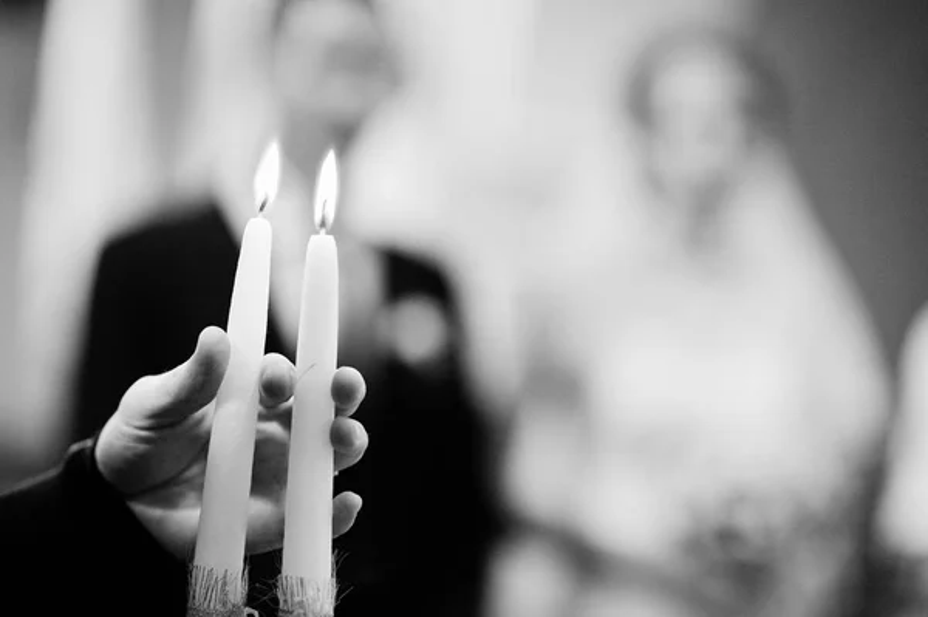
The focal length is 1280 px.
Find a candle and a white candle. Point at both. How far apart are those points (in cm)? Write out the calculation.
Candle: pixel (237, 399), depth: about 53.8 cm
White candle: pixel (316, 401), depth: about 53.4 cm
Offset in the image plane: about 3.4 cm
Depth offset = 53.8 - 53.4 = 0.4 cm
Distance = sqrt(offset in the image plane^2 + depth offset^2) = sqrt(3.4^2 + 0.4^2) = 3.4 cm
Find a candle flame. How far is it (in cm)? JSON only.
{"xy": [327, 192], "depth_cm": 57.9}
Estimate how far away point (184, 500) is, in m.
0.70
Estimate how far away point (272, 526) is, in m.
0.68
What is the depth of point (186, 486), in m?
0.70
